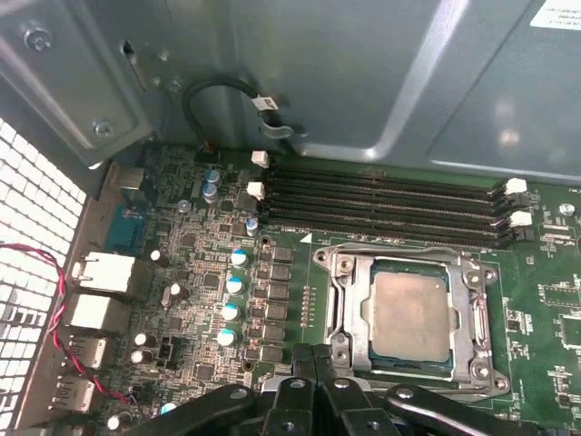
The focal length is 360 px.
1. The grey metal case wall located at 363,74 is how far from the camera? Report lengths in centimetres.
16.5 centimetres.
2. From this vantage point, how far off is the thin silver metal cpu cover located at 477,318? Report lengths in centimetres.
18.5 centimetres.
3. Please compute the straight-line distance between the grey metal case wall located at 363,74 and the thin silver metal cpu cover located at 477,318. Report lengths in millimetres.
135 millimetres.
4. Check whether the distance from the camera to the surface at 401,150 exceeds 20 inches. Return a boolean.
False
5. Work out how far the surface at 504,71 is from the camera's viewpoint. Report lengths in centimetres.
15.0 centimetres.
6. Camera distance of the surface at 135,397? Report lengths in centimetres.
15.9 centimetres.
